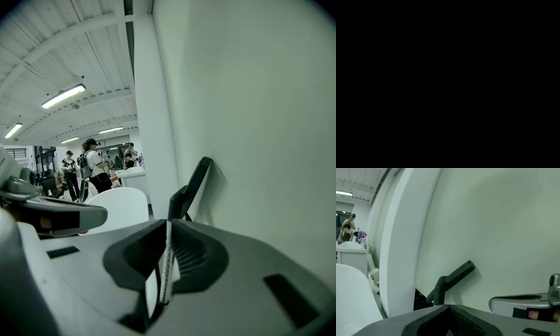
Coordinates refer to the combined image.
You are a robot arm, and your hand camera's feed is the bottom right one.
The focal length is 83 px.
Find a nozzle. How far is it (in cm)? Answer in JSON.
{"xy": [452, 279], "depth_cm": 28.9}
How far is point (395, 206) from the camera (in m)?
0.352
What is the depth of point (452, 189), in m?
0.348
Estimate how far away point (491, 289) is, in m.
0.252
